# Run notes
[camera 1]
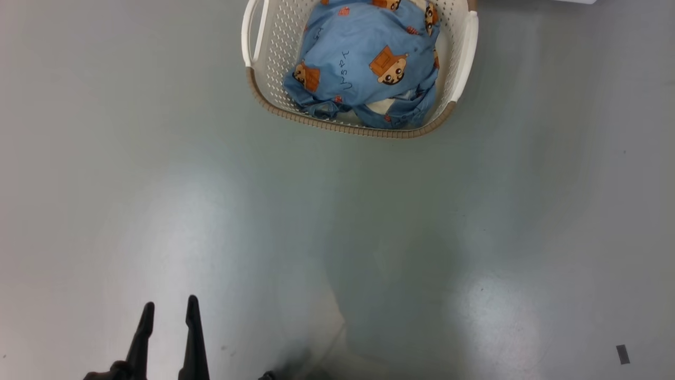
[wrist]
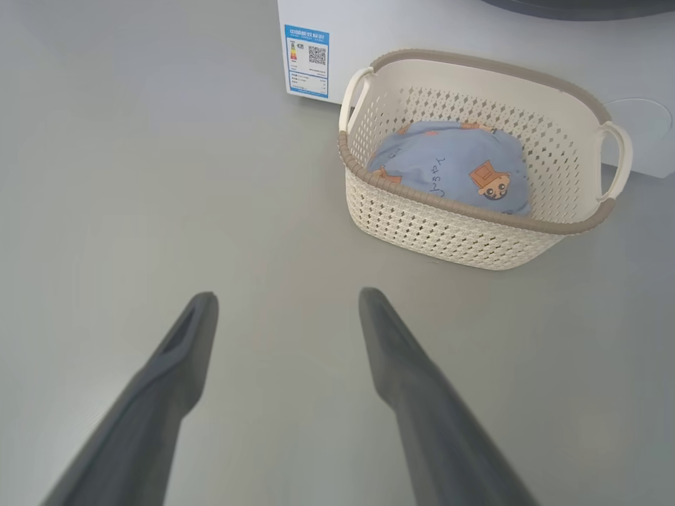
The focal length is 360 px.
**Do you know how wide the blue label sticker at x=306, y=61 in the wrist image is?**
My estimate is 2.5 inches.

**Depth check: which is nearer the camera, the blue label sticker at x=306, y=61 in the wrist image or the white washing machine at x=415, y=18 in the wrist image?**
Looks like the white washing machine.

